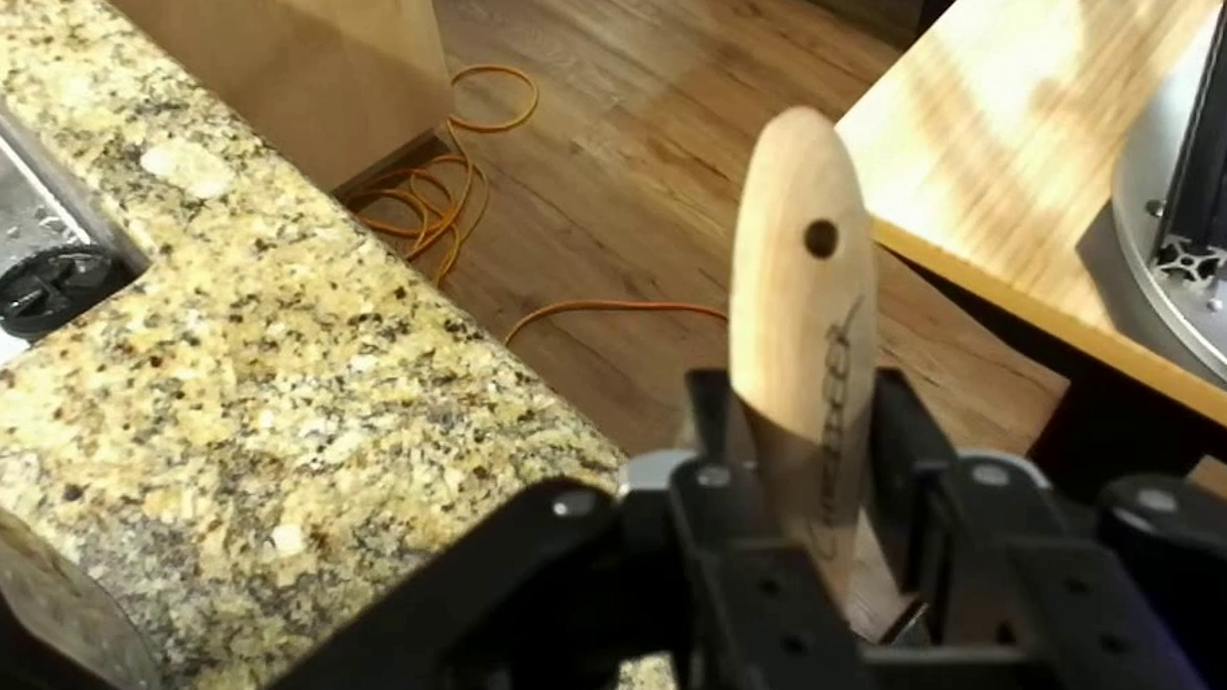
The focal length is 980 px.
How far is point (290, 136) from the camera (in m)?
1.49
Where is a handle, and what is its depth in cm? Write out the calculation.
Pixel: (800, 333)
Endpoints: (729, 354), (875, 354)
Size in the image = 875 − 729 = 146 px
Real size ≈ 2.2 cm
Distance = focal length × real size ÷ size in the image = 980 × 2.2 ÷ 146 = 14.8 cm
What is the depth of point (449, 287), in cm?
160.1
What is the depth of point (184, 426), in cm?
45.8
